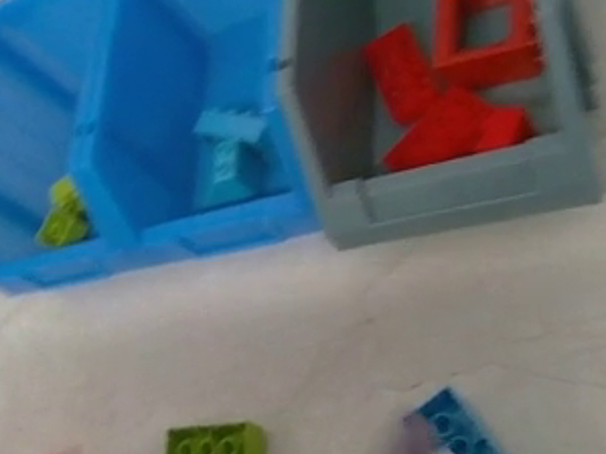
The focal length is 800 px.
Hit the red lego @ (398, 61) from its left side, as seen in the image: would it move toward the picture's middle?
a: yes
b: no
b
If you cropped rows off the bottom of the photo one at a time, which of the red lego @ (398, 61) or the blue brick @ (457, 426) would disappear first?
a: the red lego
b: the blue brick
b
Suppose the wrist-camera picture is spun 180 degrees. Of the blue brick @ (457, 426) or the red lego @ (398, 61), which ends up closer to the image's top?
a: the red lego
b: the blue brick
b
